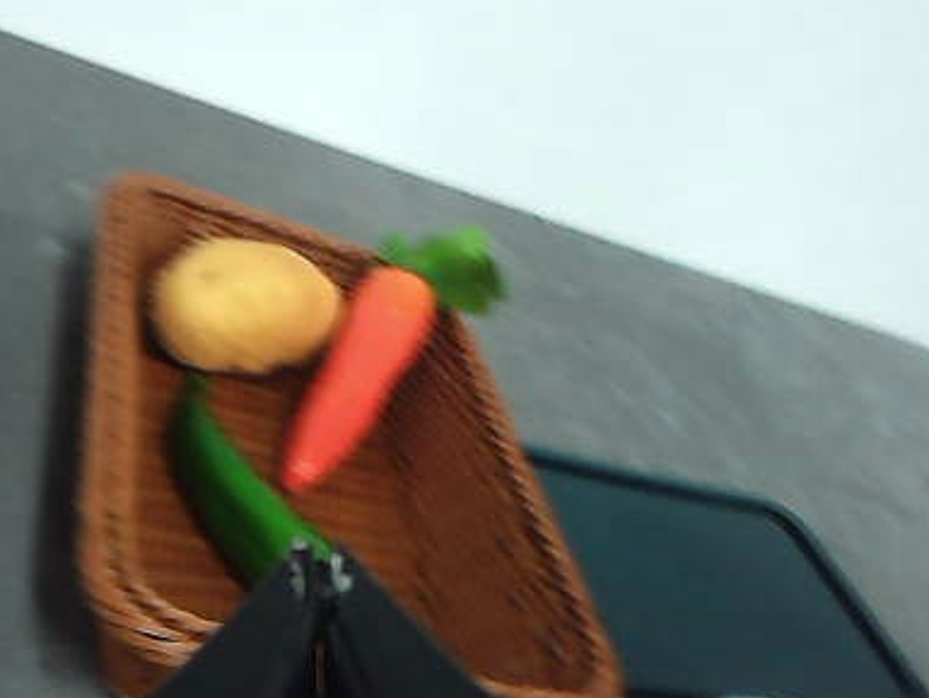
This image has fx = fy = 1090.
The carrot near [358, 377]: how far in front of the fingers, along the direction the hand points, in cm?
That'd be 34 centimetres.
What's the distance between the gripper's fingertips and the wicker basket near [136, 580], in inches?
Approximately 8 inches.
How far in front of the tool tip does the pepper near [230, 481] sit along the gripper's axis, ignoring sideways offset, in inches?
Approximately 10 inches.
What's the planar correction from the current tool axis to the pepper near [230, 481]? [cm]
In the end effector's frame, pointing the fingers straight at the pepper near [230, 481] calls for a shift of 3 centimetres to the left and 12 centimetres down.
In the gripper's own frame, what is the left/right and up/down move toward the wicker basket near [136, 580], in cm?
The in-plane displacement from the gripper axis to the wicker basket near [136, 580] amounts to 5 centimetres to the left and 10 centimetres down.
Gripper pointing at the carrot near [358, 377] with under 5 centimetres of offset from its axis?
no
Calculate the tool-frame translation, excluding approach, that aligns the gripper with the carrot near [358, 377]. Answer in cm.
To center the carrot near [358, 377] on the tool axis, the gripper moves 2 centimetres to the right and 10 centimetres down.
